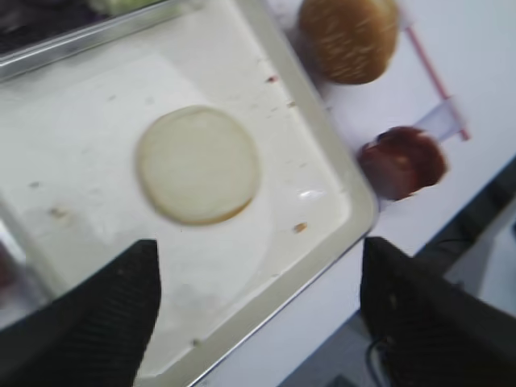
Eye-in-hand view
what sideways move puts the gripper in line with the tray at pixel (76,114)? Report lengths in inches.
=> 4.9 inches to the left
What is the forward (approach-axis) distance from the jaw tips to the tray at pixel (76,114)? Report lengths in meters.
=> 0.166 meters
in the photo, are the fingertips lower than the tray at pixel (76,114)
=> yes
